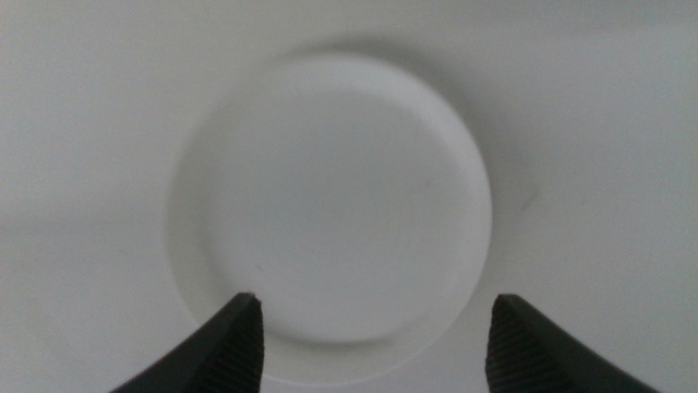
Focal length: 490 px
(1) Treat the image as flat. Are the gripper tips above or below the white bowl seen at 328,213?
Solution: below
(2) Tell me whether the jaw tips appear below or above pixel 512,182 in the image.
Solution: below
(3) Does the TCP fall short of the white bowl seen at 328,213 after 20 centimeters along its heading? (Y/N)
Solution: N
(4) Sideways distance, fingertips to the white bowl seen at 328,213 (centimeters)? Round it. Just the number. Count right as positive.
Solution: -2
